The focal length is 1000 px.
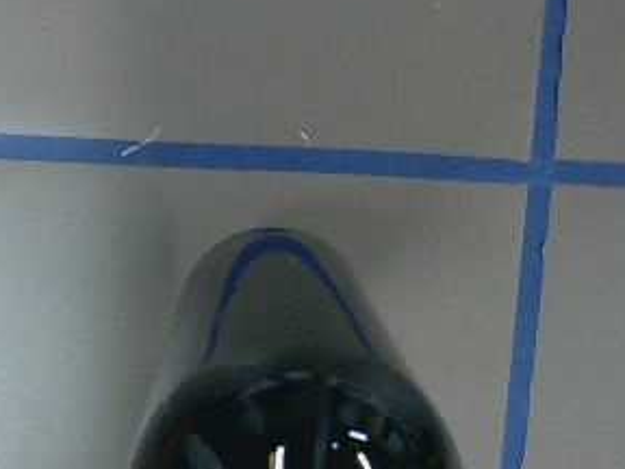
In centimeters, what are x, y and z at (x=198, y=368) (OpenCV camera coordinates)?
(-2.4, 2.8, 20.9)

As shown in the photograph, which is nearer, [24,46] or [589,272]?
[24,46]

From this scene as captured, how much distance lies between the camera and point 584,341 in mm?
426

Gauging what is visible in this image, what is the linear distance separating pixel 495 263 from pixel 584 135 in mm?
62

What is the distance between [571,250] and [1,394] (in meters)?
0.241

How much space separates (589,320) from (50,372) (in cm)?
22.3

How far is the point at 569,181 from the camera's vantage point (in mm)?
419

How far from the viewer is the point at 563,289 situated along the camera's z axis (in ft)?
1.387

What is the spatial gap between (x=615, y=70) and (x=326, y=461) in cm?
28.6

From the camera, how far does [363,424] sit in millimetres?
187

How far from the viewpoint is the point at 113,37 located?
39.2 cm

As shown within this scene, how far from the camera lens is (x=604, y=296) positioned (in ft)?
1.396

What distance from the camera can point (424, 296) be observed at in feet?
1.364

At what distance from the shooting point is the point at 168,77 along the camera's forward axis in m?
0.396

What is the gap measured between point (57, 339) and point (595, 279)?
0.222 meters

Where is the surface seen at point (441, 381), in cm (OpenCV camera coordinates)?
(5.4, 6.1, 42.0)

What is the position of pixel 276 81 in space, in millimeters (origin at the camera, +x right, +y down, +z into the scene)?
(-14, -60, 401)

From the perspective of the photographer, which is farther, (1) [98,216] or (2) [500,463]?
(2) [500,463]

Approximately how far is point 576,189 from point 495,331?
2.59 inches

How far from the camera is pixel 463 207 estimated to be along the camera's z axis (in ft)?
1.361
